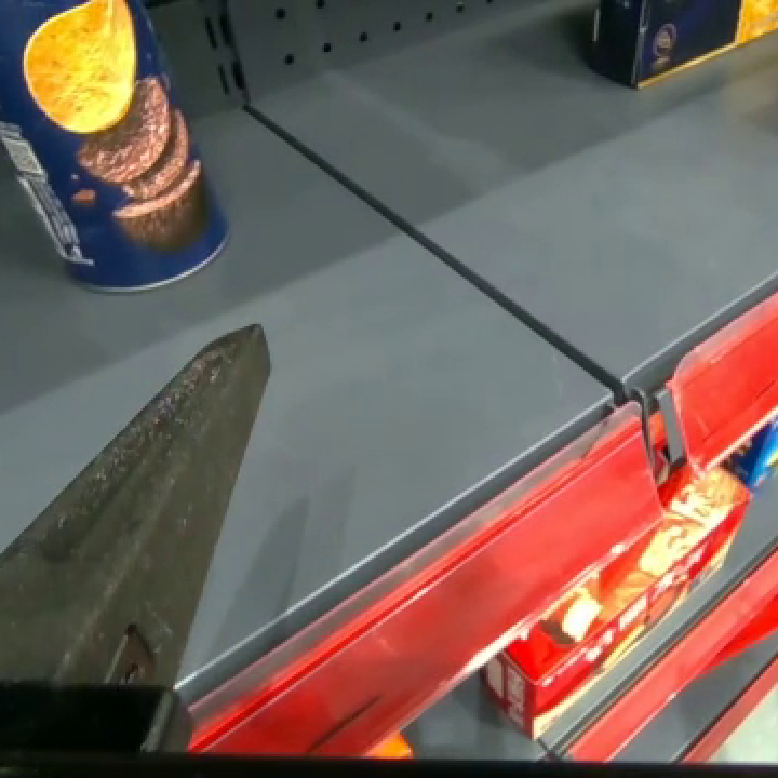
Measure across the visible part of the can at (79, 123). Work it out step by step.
True span ≈ 5.9 cm
Endpoints: (12, 161), (167, 75)
Span in pixels = √((167 - 12)² + (161 - 75)²) = 177 px
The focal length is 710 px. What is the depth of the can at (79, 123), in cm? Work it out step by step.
Distance = focal length × true span / span in pixels = 710 × 5.9 / 177 = 23.7 cm
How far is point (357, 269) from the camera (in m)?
0.284
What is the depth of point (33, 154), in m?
0.232
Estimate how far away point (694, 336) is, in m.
0.260
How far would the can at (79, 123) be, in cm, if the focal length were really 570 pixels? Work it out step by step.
Distance = focal length × true span / span in pixels = 570 × 5.9 / 177 = 19.0 cm
